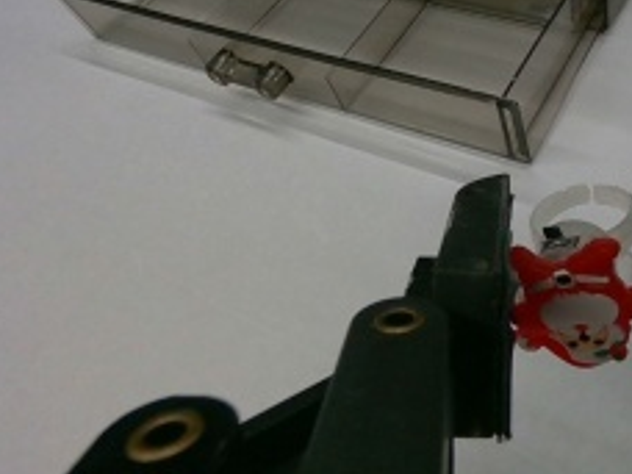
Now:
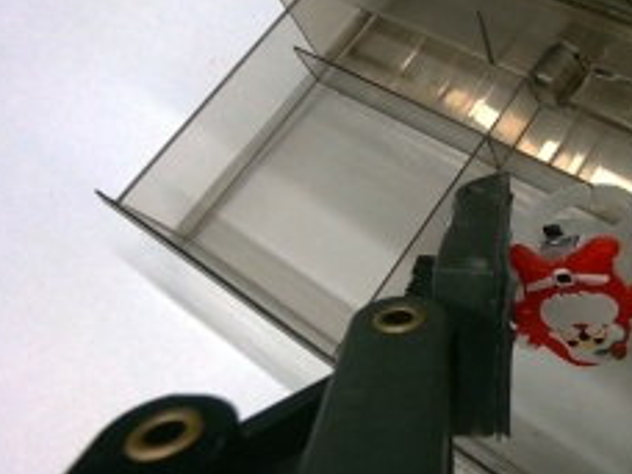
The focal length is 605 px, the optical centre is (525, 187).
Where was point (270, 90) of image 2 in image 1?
out of view
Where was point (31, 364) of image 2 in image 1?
out of view
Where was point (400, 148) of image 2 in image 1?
out of view
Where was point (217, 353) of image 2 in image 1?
[122, 82]
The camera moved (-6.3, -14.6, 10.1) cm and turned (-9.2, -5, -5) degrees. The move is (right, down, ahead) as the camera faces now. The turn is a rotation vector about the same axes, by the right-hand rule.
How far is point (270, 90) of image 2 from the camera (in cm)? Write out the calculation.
In image 1: out of view, so can't triangulate
Depth by eye ≈ 18.1 cm
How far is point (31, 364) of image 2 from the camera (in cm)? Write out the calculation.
In image 1: out of view, so can't triangulate
Depth by eye ≈ 16.7 cm
